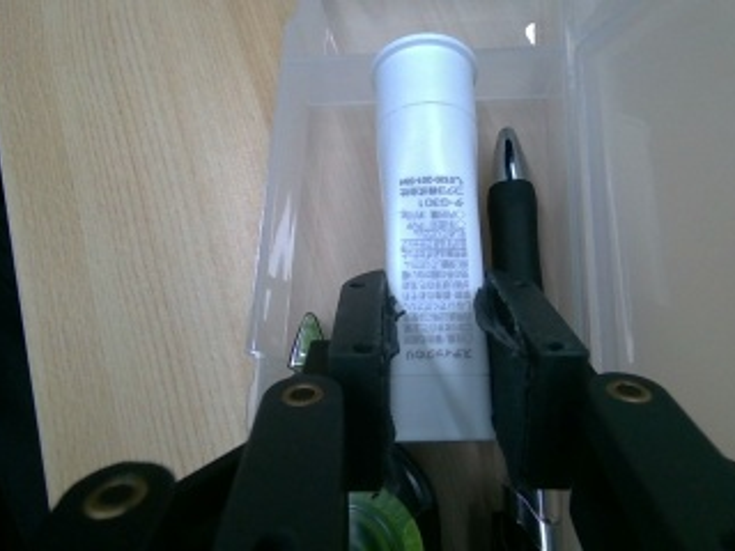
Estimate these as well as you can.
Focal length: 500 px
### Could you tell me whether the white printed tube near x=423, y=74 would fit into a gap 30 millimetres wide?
Yes.

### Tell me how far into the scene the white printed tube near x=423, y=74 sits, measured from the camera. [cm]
Roughly 9.1 centimetres.

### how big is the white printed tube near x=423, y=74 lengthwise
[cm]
Roughly 7.2 centimetres.

